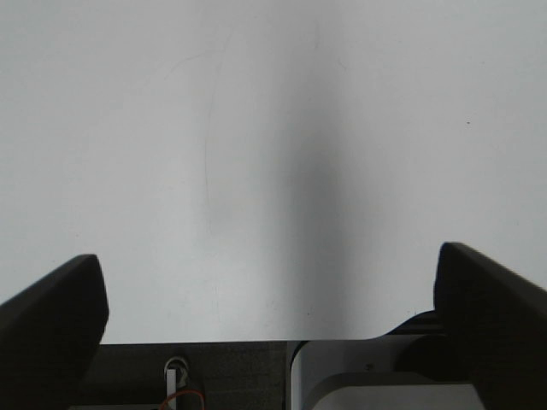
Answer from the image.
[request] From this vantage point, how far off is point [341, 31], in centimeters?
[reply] Around 35.1 centimeters.
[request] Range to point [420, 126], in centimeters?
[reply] Around 35.4 centimeters.
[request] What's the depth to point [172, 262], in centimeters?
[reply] Around 34.7 centimeters.
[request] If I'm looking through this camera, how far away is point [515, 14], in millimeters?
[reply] Around 355 millimeters.
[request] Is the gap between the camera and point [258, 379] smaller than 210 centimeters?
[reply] Yep.
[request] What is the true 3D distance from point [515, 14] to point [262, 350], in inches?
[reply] Around 41.4 inches.
